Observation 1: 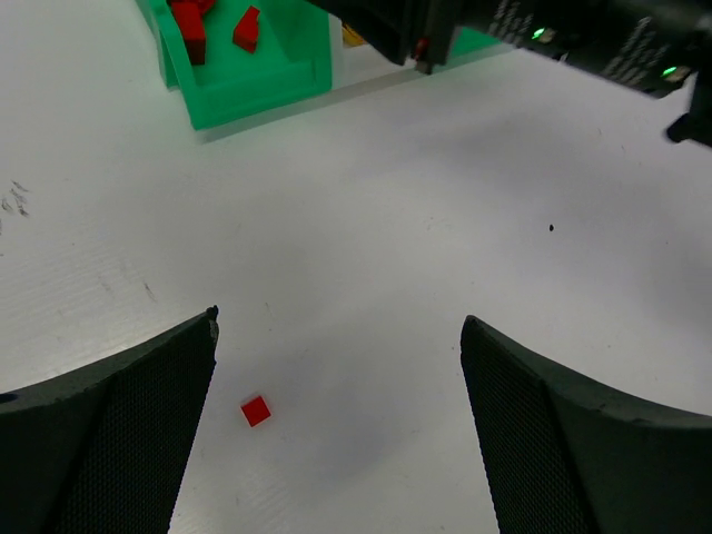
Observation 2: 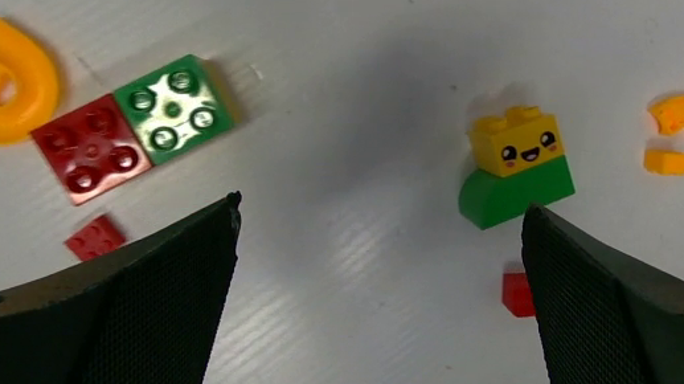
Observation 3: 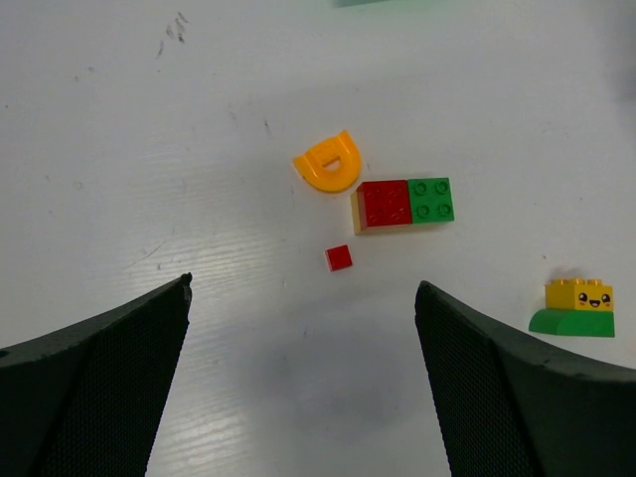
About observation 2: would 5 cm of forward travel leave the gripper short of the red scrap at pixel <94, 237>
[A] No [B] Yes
[A]
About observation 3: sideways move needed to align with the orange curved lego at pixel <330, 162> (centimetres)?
1.4 cm to the right
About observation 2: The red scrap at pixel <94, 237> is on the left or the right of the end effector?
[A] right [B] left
[B]
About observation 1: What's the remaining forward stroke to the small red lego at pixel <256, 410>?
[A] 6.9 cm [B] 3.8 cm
[B]
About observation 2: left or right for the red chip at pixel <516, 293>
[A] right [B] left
[A]
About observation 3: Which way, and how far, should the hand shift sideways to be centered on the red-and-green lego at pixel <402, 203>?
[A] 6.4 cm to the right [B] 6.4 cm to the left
[A]
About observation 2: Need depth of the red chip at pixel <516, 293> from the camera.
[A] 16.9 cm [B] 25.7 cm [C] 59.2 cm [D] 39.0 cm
[B]
